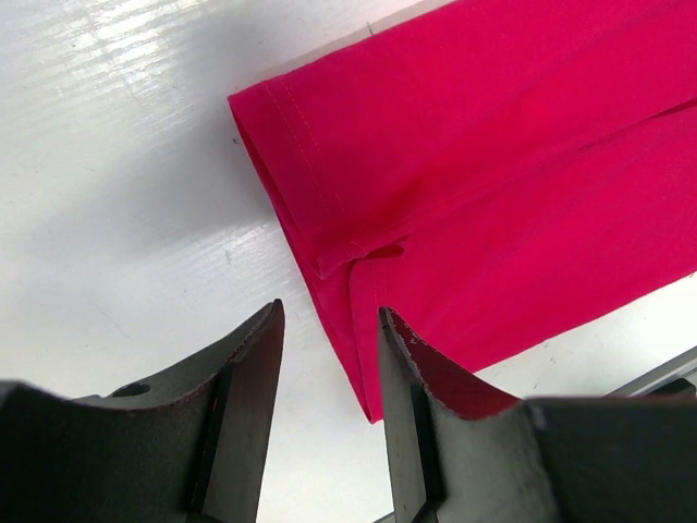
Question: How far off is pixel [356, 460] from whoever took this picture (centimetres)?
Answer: ~29.0cm

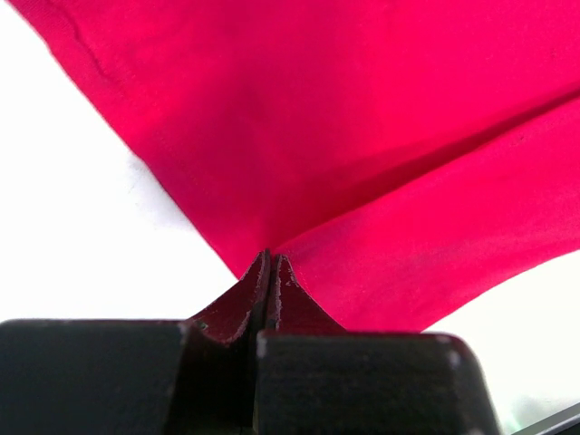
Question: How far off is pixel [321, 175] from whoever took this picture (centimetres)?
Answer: ~17.2cm

